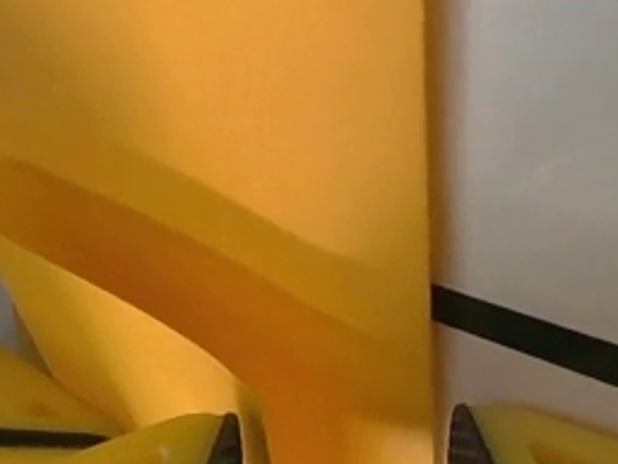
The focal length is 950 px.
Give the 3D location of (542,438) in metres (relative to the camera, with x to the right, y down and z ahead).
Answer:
(0.020, 0.017, 0.084)

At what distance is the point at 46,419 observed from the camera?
0.443 ft

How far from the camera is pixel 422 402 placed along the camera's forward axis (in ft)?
0.332

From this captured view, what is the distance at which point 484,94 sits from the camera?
3.33 inches

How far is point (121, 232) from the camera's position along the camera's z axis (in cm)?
13.5

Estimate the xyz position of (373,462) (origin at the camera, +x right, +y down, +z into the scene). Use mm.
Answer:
(7, 25, 110)

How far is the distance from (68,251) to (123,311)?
0.054 ft

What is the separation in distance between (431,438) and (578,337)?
0.023m

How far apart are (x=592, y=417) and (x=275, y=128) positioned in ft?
0.145

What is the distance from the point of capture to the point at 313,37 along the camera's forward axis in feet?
0.317

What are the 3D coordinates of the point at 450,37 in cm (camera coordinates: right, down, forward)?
(1.3, -1.8, 8.5)

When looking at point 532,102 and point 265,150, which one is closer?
point 532,102

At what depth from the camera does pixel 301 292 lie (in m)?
0.110

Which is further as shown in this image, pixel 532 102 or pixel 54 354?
pixel 54 354

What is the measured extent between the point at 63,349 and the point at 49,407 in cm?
1.6

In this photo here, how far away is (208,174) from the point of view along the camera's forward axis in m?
0.116

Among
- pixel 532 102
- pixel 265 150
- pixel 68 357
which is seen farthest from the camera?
pixel 68 357

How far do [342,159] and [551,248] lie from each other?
2.5 cm

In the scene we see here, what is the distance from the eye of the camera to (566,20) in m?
0.076

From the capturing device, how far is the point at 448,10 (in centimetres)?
8.4

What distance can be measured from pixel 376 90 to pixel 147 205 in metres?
0.047

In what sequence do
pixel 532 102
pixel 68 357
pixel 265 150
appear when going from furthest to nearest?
pixel 68 357, pixel 265 150, pixel 532 102
